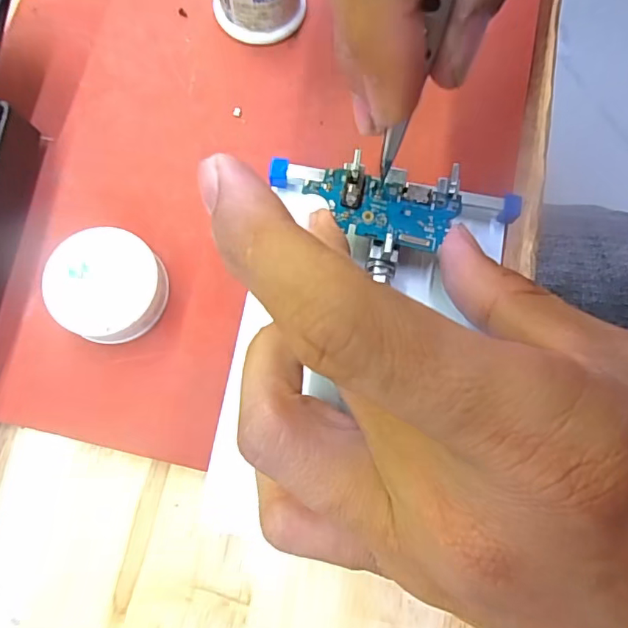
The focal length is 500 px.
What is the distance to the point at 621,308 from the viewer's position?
303 mm

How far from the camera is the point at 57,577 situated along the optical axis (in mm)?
152

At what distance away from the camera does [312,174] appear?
0.174 metres

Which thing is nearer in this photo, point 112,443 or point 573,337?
point 573,337

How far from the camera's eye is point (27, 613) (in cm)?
14.9

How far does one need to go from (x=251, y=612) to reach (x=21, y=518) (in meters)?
0.077

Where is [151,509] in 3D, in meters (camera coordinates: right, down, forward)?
(-0.051, 0.061, 0.157)

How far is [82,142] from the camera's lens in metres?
0.178

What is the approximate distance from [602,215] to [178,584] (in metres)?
0.326

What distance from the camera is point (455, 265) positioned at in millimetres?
143

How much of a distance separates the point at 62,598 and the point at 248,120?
167 millimetres

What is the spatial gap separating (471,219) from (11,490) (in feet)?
0.568

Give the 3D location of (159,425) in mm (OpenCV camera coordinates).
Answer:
(-48, 34, 155)

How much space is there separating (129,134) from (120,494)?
0.403ft

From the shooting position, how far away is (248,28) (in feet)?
0.607

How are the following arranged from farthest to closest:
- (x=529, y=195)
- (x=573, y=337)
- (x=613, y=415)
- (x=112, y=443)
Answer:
(x=529, y=195) → (x=112, y=443) → (x=573, y=337) → (x=613, y=415)

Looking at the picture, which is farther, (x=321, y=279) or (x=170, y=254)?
(x=170, y=254)

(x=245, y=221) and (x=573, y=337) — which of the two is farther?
(x=573, y=337)

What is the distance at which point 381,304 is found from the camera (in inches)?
3.19

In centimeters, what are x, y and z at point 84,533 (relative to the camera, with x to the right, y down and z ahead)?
(-7.1, 6.8, 15.5)

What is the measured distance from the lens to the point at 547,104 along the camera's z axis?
0.193 m

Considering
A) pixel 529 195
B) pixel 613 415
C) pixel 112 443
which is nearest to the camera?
pixel 613 415

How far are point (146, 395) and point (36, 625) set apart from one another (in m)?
0.073
